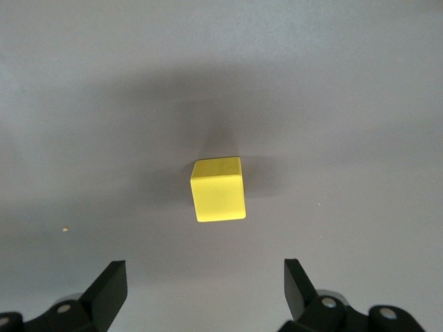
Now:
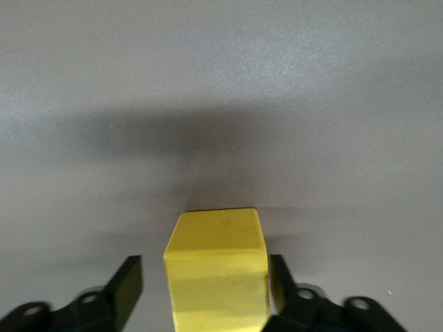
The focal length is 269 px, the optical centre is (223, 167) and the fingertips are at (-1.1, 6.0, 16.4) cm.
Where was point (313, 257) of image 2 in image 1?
[274, 185]
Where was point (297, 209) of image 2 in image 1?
[266, 157]
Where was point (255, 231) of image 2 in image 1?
[237, 167]
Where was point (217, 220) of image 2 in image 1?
[216, 163]
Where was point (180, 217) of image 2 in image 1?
[195, 163]
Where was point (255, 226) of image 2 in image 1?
[237, 165]
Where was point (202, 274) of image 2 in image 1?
[210, 189]
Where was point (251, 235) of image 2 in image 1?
[235, 169]
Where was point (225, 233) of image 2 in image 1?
[221, 169]
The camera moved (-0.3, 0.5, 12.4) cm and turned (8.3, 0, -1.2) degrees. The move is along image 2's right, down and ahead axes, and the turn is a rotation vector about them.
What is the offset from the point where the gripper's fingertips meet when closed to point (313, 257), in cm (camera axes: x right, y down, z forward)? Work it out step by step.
In image 1: (274, 185)
Lens distortion: small
Without the rotation = (274, 185) rotated by (-8.3, 0, 1.2) degrees = (274, 226)
Disparity in x = 274 - 313 = -39 px
Pixels from centre = 274 - 223 = 51 px
Depth = (focal length * move right - pixels from centre * move ahead) / disparity = (269 * (-0.3) - 51 * 12.4) / (-39) = (-80.7 - 632.4) / (-39) = -713.1 / (-39) = 18.3 cm
Right of the camera = (x - centre x) * depth / focal length = (313 - 223) * 18.3 / 269 = 6.1 cm
Down from the camera = (y - centre y) * depth / focal length = (257 - 167) * 18.3 / 269 = 6.1 cm
From the fingertips = (right, down, depth) - fingertips = (6.1, 6.1, 18.3) - (-1.1, 6.0, 16.4) = (7.2, 0.1, 1.9) cm
If I closed now, would that point be between the fingertips? no
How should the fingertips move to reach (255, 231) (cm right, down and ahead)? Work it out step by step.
In image 1: (237, 167)
Lens distortion: small
Without the rotation = (237, 167) rotated by (-8.3, 0, 1.2) degrees = (237, 207)
Disparity in y = 207 - 231 = -24 px
Pixels from centre = 207 - 167 = 40 px
Depth = (focal length * move down - pixels from centre * move ahead) / disparity = (269 * 0.5 - 40 * 12.4) / (-24) = (134.5 - 496) / (-24) = -361.5 / (-24) = 15.1 cm
Right of the camera = (x - centre x) * depth / focal length = (255 - 223) * 15.1 / 269 = 1.8 cm
Down from the camera = (y - centre y) * depth / focal length = (231 - 167) * 15.1 / 269 = 3.6 cm
From the fingertips = (right, down, depth) - fingertips = (1.8, 3.6, 15.1) - (-1.1, 6.0, 16.4) = (2.9, -2.4, -1.3) cm
If I closed now, would that point be between the fingertips? no
